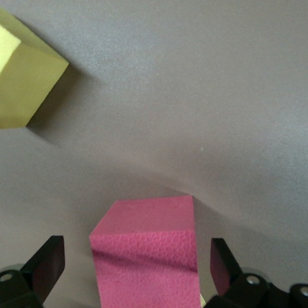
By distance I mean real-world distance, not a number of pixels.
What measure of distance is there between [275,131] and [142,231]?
117 millimetres

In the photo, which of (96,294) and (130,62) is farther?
(96,294)

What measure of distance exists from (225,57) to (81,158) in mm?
131

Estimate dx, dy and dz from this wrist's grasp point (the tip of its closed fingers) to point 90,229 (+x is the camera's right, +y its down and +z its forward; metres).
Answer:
(-0.043, -0.001, 0.043)

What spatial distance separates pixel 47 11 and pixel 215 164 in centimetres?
16.7

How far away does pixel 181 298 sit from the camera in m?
0.141

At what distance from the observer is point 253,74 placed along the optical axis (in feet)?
0.567

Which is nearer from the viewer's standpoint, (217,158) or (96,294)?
(217,158)

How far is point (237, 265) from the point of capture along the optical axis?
0.387ft

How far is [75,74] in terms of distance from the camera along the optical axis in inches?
7.34

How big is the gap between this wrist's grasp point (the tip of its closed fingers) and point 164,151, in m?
0.073

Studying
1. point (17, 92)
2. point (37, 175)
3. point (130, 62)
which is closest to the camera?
point (17, 92)

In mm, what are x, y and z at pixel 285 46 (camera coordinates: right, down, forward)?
(89, -73, 168)

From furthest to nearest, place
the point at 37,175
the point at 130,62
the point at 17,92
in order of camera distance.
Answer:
the point at 37,175 > the point at 130,62 > the point at 17,92

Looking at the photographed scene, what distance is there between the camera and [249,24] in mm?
168

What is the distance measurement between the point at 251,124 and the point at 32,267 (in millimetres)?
160

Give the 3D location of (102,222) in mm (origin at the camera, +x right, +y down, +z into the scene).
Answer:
(-33, 44, 158)

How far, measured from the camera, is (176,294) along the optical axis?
0.141 m

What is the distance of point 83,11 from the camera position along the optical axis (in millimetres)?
178

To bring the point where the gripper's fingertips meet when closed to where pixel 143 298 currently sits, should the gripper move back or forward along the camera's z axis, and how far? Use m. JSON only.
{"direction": "back", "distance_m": 0.020}

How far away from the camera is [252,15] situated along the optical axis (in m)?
0.167

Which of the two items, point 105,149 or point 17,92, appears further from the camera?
point 105,149

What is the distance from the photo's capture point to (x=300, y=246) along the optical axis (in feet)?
0.622

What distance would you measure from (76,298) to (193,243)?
14.8cm

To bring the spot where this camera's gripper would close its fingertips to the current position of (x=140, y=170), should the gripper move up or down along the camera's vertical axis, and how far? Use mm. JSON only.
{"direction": "up", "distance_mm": 51}

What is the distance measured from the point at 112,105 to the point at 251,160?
0.111 metres

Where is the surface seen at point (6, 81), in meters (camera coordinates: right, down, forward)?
(-0.084, -0.042, 0.142)
